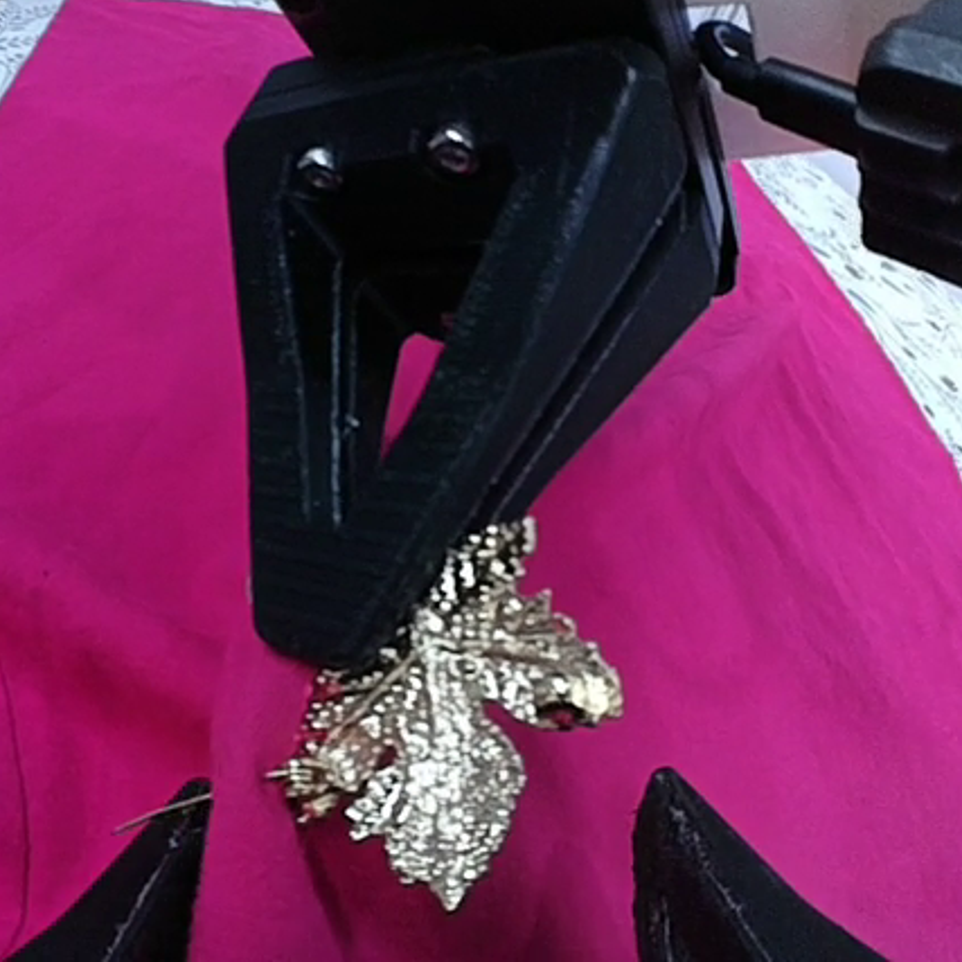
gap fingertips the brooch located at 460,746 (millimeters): 27
